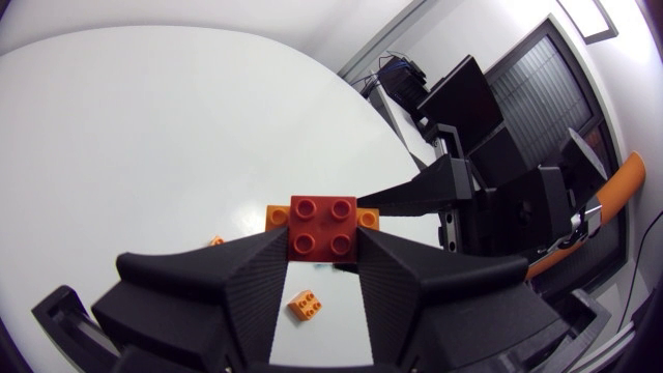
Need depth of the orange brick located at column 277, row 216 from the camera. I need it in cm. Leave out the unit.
12

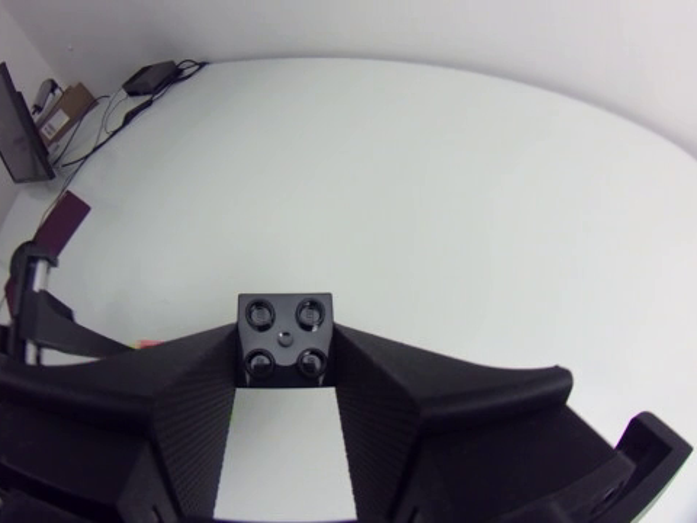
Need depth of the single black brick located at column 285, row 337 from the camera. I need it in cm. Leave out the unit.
11

